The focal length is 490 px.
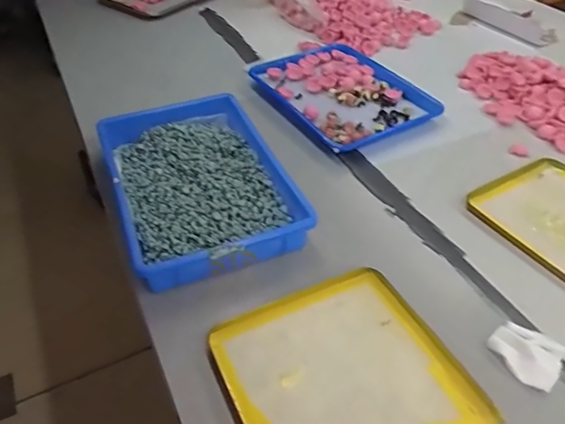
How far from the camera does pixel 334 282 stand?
2.127 ft

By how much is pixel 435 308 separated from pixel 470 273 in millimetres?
82

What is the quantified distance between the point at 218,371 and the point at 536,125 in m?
0.736

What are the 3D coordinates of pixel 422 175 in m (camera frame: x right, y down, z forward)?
(0.227, -0.059, 0.811)

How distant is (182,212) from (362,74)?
519mm

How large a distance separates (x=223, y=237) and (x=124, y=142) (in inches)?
12.68

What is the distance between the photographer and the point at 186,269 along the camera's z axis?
619 millimetres

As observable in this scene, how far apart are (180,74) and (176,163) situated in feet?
2.494

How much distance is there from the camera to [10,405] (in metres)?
1.419

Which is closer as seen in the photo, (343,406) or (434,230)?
(343,406)

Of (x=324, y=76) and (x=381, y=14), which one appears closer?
(x=324, y=76)

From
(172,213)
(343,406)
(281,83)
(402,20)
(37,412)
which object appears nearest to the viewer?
(343,406)

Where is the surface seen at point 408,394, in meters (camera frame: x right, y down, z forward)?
(0.135, 0.197, 0.536)

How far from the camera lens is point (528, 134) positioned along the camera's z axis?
911mm

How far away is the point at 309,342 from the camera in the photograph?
585 mm

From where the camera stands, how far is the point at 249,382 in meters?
0.541

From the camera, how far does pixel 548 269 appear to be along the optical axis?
0.679m

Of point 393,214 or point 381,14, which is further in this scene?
point 381,14

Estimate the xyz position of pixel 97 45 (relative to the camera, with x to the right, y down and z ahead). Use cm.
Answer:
(-43.4, -38.9, 112.3)

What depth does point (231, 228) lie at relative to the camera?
0.692 meters

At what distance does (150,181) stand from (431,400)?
0.520 meters

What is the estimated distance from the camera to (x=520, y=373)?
0.552 m

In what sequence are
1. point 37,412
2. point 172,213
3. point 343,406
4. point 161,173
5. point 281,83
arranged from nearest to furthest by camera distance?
1. point 343,406
2. point 172,213
3. point 161,173
4. point 281,83
5. point 37,412
